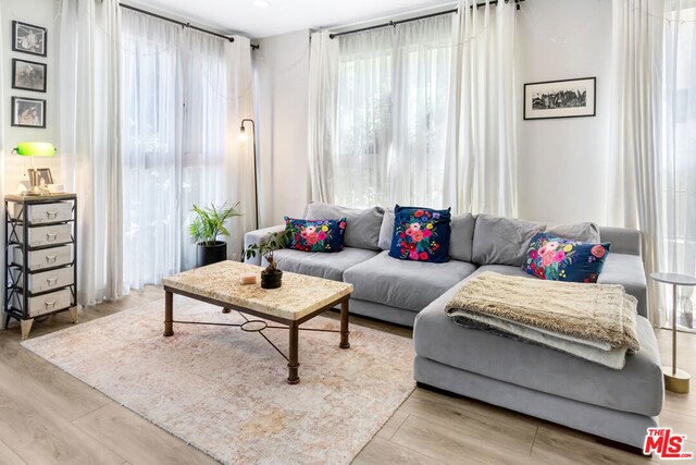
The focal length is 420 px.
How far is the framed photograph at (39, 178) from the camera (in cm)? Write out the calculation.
Edges: (28, 177), (52, 177)
True span ≈ 17.8 cm
Span in the image = 52 - 28 = 24 px
Distance from the camera = focal length * true span / span in the image = 420 * 17.8 / 24 = 311.5 cm
